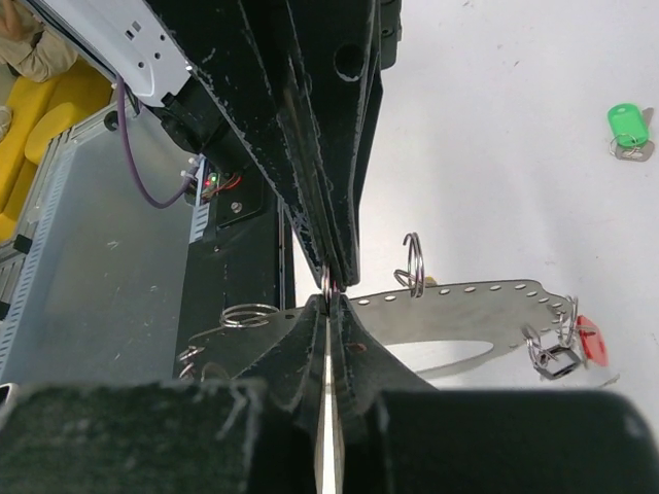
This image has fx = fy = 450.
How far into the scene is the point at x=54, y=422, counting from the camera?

That's 1.2 in.

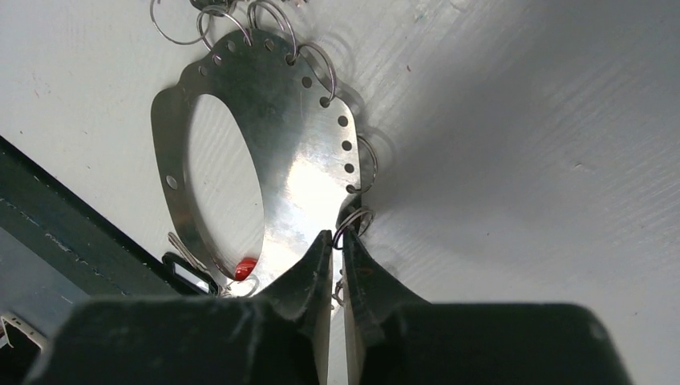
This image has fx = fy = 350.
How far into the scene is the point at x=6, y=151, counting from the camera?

That's 10.4 in.

